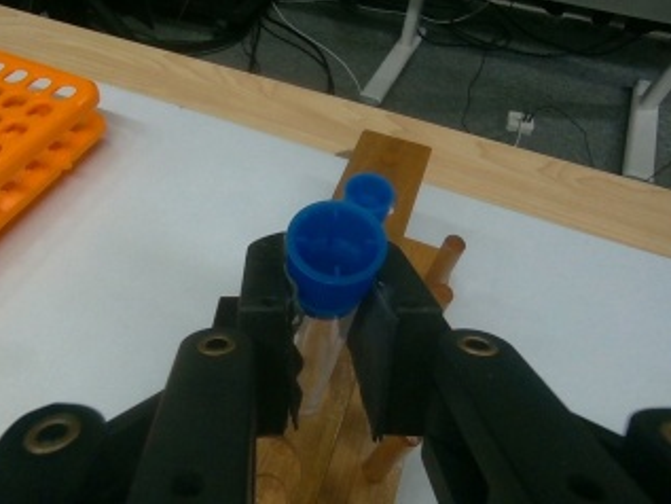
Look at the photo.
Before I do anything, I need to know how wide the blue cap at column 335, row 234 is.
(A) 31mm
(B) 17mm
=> (B) 17mm
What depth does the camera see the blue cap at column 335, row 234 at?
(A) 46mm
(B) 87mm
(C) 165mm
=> (B) 87mm
